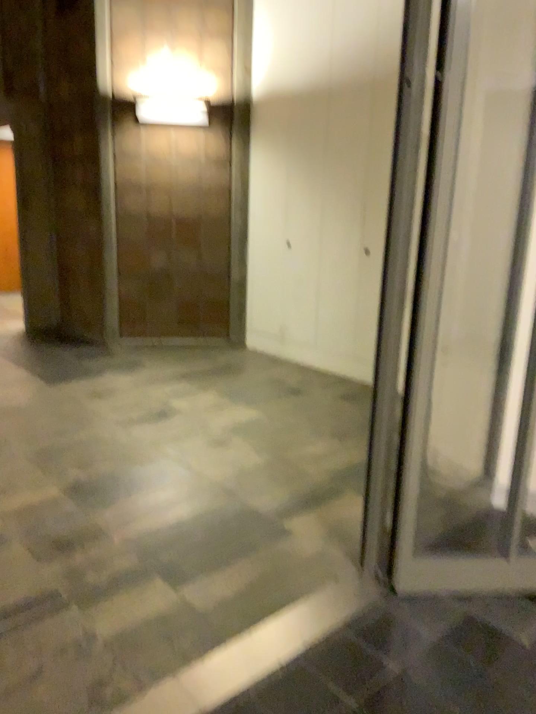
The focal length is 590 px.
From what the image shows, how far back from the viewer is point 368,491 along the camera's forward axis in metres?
2.17

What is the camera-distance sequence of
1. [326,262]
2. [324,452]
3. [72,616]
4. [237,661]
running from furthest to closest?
[326,262] → [324,452] → [72,616] → [237,661]

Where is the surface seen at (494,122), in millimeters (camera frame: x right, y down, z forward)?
(973, -970, 2543)

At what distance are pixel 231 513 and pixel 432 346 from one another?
4.00 ft

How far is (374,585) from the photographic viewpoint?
215 centimetres

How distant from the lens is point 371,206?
4352 mm

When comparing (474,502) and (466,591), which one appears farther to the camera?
(474,502)

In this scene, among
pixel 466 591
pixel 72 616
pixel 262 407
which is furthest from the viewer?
pixel 262 407

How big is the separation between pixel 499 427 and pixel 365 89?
3.08m

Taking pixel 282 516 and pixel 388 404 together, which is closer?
pixel 388 404

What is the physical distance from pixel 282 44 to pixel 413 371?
3872 mm

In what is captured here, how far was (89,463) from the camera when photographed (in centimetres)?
306

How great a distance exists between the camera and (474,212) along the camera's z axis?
2572 millimetres

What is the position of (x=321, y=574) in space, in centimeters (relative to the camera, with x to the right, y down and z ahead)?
(20, 84, 220)

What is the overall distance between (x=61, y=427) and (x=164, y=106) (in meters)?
2.79

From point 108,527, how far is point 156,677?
2.86 ft

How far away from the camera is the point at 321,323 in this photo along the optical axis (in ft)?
16.3

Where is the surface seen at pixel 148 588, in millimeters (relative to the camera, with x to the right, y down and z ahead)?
(-417, 840, 2082)

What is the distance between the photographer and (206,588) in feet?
6.89

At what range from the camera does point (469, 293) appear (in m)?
2.79

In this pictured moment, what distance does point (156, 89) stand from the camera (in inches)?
189

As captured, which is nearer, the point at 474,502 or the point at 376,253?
the point at 474,502

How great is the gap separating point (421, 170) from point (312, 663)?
1537mm
